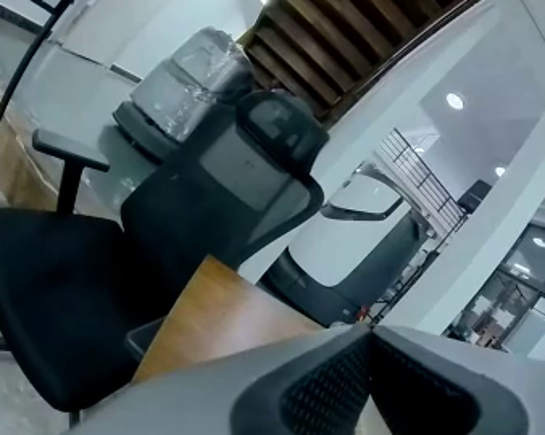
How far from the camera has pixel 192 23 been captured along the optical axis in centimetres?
330.8

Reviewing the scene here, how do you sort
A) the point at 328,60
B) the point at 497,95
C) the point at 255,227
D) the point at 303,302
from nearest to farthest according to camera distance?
the point at 255,227 < the point at 303,302 < the point at 328,60 < the point at 497,95

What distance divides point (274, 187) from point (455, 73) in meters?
5.93

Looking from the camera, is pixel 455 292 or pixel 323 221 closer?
pixel 455 292

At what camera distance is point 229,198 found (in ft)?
2.62

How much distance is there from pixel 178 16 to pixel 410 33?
3177 millimetres

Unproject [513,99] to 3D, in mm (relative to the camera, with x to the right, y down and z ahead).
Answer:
(4425, -2423, 2827)

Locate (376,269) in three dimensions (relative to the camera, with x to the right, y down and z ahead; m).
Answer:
(0.653, 0.352, 1.459)

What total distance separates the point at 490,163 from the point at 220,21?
21.526 ft

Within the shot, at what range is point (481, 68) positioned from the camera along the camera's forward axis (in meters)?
3.15

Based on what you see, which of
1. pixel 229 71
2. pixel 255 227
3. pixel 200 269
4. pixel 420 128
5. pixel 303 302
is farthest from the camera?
pixel 420 128

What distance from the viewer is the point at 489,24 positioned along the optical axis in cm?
85.6

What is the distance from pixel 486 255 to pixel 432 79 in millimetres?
1042

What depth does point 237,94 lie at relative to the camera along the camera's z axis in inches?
82.92

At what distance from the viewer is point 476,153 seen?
4438 millimetres

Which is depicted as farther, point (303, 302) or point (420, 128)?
point (420, 128)

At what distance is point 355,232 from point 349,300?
0.46 m

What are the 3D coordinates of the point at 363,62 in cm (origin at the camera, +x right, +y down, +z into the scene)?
(78.4, -154.8, 201.9)

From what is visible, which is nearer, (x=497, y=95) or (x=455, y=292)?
(x=455, y=292)

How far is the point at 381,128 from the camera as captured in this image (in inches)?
42.08

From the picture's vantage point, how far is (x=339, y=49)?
2015 millimetres

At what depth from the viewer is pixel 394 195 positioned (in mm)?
1414

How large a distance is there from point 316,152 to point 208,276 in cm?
44.9
